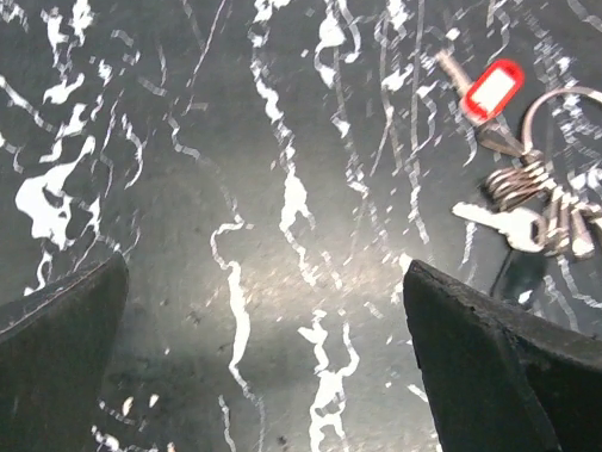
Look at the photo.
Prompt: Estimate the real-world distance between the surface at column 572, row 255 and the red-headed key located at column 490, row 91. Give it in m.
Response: Best guess: 0.107 metres.

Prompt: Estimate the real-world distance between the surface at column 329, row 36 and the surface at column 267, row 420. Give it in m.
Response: Best guess: 0.215 metres.

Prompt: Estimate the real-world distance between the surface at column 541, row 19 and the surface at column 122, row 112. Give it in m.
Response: Best guess: 0.276 metres.

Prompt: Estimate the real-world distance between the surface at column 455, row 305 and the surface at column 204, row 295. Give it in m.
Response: Best guess: 0.146 metres.

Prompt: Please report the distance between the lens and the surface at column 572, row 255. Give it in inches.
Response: Its depth is about 10.8 inches.

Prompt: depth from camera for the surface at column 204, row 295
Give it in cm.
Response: Close to 22.8 centimetres.

